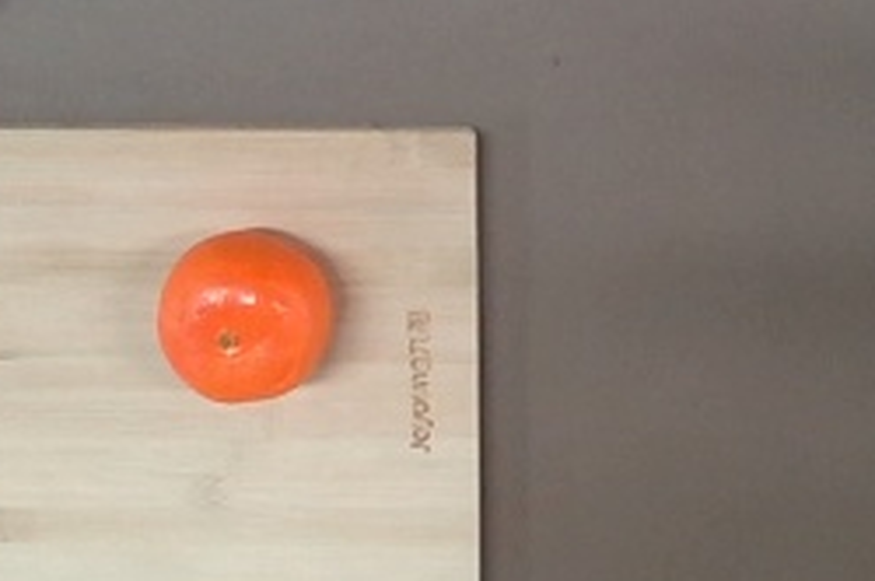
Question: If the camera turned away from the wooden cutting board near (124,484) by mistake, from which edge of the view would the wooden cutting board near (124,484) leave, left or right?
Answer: left

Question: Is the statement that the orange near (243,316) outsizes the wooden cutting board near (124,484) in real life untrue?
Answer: yes

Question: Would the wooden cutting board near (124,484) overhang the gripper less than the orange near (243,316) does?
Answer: no

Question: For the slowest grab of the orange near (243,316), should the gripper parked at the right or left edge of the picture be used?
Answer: right

